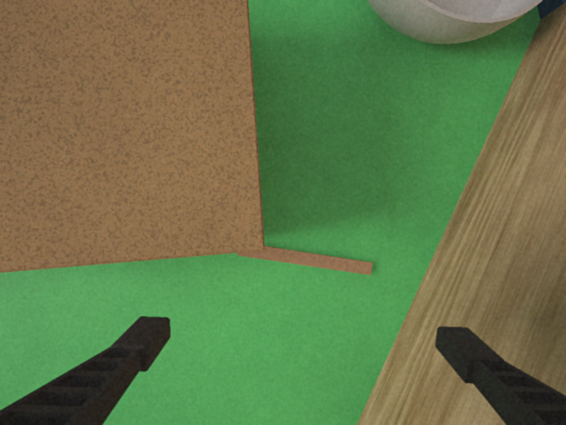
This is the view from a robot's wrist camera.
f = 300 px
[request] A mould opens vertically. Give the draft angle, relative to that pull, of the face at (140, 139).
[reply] about 90 deg
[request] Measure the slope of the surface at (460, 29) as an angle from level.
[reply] about 87 deg
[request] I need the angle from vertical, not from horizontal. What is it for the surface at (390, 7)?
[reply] about 11 deg
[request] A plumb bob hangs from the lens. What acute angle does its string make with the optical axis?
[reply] about 9 deg
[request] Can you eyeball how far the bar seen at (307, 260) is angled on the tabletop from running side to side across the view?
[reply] about 9 deg
